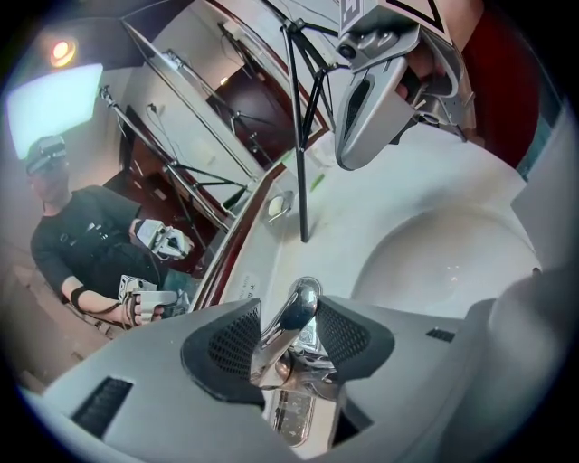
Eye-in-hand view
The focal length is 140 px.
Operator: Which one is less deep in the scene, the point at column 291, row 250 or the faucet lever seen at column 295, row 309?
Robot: the faucet lever seen at column 295, row 309
